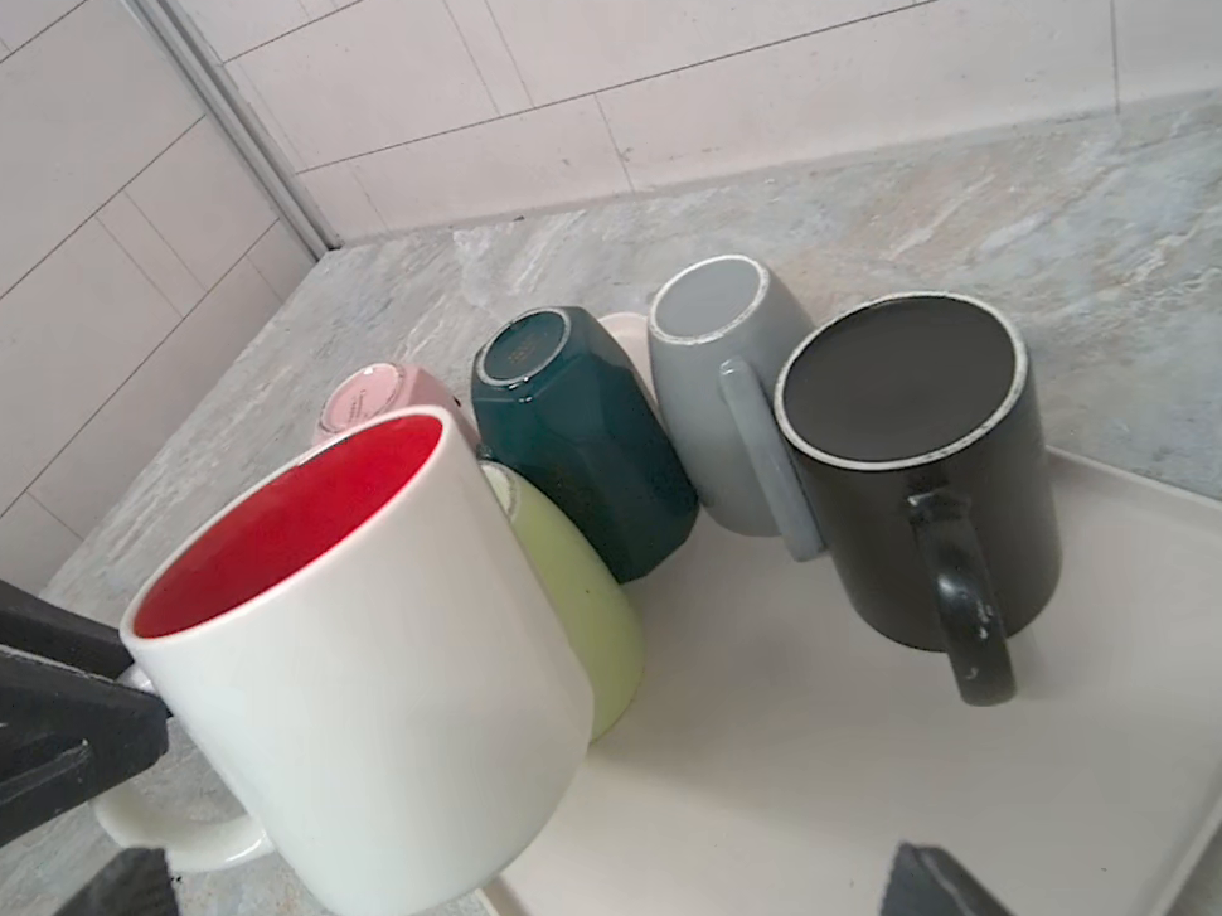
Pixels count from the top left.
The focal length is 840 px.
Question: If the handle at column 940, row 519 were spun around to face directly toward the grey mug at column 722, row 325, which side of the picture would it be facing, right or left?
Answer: left

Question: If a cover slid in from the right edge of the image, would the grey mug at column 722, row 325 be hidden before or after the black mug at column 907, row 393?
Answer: after

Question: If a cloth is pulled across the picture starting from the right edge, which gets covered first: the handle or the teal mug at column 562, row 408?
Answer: the handle

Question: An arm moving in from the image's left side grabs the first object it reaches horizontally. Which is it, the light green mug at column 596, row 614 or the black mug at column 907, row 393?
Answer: the light green mug

